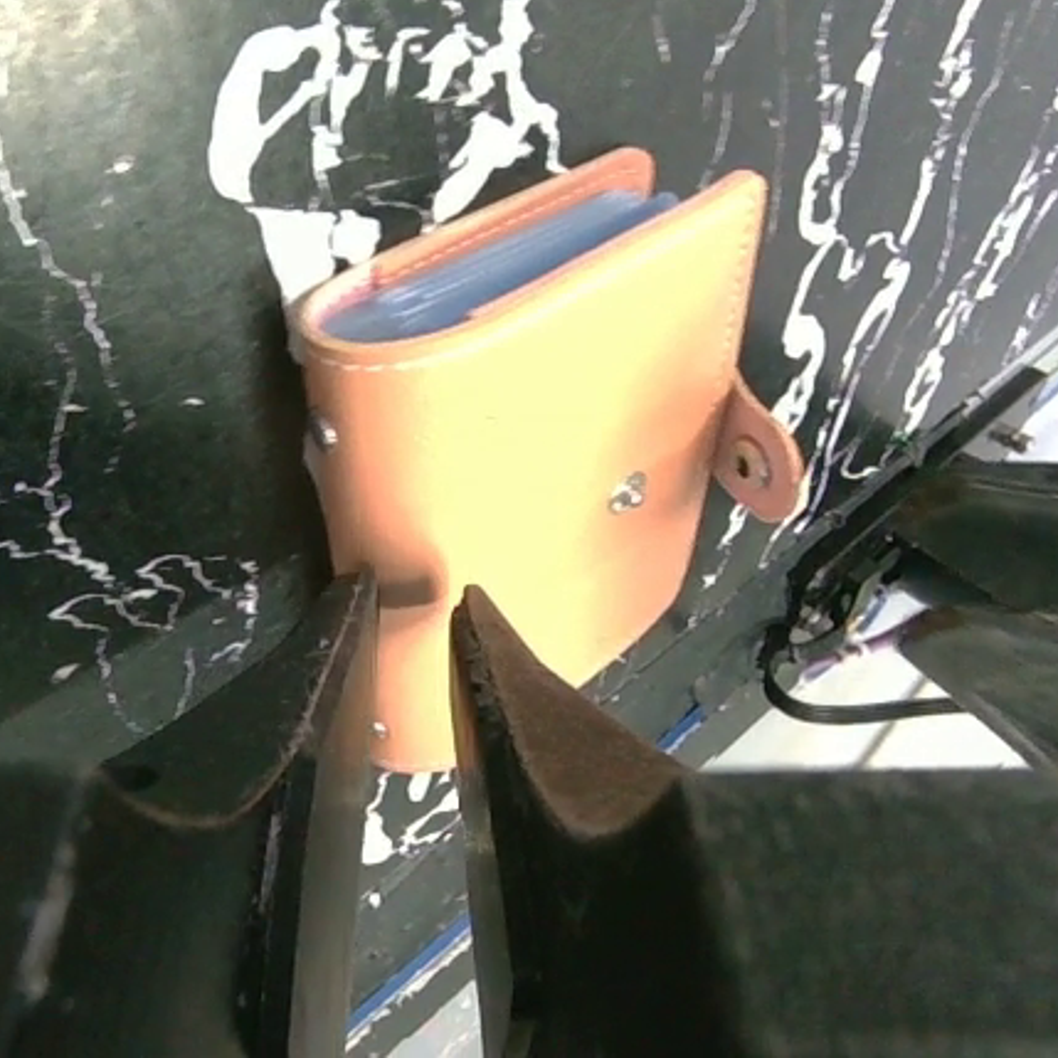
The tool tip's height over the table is 0.02 m.
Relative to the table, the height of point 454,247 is 0.00 m.
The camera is 0.10 m above the table.
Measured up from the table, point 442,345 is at 0.02 m.
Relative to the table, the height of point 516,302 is 0.02 m.
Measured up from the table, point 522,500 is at 0.02 m.
